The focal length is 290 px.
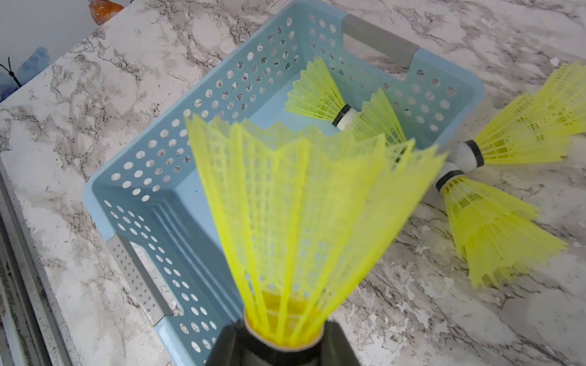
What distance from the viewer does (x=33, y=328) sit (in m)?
0.290

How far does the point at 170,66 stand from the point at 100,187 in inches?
9.18

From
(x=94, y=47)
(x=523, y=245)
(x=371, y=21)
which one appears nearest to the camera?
(x=523, y=245)

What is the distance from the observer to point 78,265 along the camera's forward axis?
308mm

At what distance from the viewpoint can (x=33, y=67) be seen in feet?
1.652

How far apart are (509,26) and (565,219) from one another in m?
0.225

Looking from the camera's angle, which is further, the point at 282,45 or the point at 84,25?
the point at 84,25

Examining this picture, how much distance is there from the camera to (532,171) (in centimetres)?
28.8

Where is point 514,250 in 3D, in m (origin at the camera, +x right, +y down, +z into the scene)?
(0.153, 0.044, 0.212)

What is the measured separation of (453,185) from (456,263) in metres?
0.064

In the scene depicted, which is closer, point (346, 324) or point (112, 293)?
point (346, 324)

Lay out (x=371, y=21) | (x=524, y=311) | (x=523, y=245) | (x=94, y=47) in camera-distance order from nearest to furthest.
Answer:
(x=523, y=245), (x=524, y=311), (x=371, y=21), (x=94, y=47)

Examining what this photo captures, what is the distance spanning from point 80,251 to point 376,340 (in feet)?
1.071

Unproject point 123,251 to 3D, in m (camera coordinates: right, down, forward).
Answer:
(-0.133, 0.050, 0.215)

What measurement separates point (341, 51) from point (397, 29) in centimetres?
12.7

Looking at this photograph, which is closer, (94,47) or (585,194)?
(585,194)

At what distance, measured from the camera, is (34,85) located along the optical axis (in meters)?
0.444

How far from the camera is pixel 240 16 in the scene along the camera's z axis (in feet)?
1.438

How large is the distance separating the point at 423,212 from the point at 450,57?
18.9 cm

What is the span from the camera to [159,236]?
0.975ft

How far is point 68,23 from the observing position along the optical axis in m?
0.506

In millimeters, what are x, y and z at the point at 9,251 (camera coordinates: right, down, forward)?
(-354, 79, 332)

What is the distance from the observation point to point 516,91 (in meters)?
0.323
